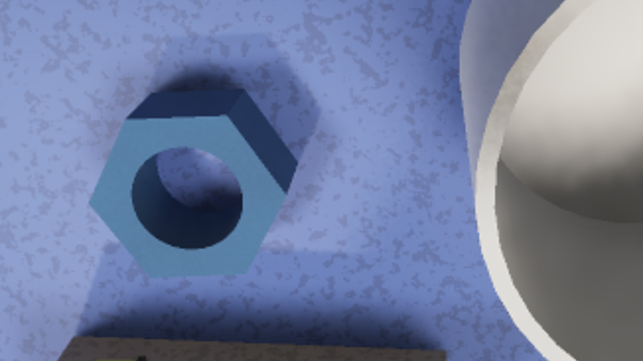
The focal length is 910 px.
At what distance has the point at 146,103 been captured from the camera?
0.214 meters

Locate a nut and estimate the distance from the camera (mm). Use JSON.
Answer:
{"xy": [174, 223], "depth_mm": 223}

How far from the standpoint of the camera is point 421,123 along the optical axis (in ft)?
0.715

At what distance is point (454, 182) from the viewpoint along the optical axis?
8.77 inches

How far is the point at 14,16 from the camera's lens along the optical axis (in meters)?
0.219

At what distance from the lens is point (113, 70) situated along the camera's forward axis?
221mm

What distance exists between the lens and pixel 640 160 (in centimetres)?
21.1

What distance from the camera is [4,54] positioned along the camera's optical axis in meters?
0.223

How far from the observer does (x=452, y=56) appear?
0.211 m

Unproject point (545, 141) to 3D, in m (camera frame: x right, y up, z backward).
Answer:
(0.053, 0.009, -0.212)
